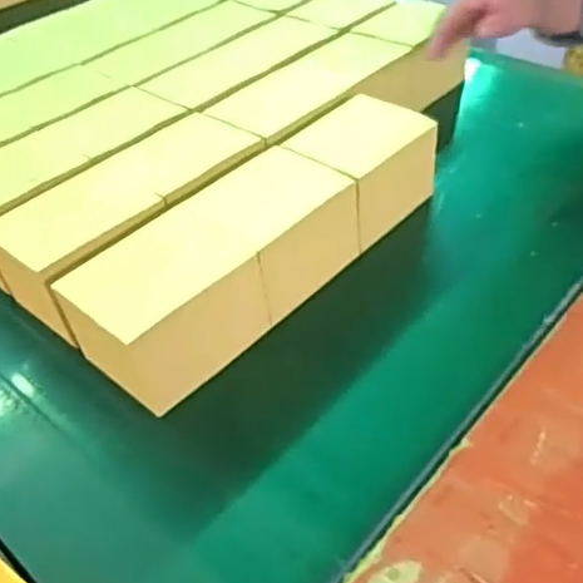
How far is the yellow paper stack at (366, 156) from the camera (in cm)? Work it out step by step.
Edges: (283, 144), (432, 192)
True size ≈ 19.7 cm
Size in pixels = √((432 − 283)² + (192 − 144)²) = 157 px
Focal length ≈ 700 px
Depth = focal length × true size / size in pixels = 700 × 19.7 / 157 = 87.8 cm
